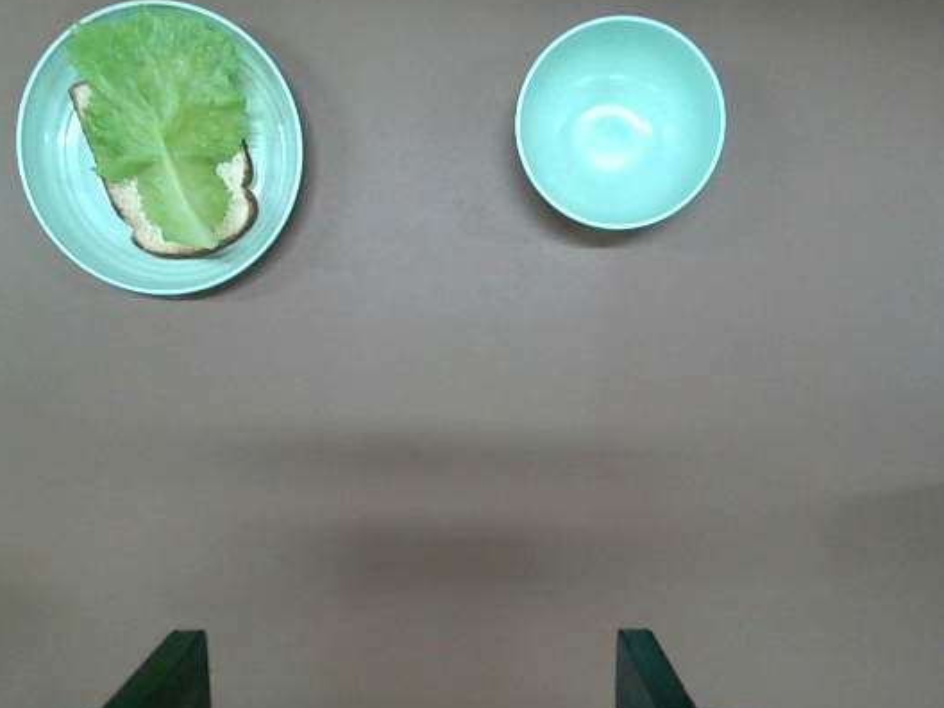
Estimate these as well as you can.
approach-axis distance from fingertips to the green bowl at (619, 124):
0.34 metres
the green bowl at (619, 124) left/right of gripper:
right
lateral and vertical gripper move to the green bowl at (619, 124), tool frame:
right by 0.12 metres, up by 0.21 metres
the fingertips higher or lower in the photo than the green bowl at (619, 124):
lower
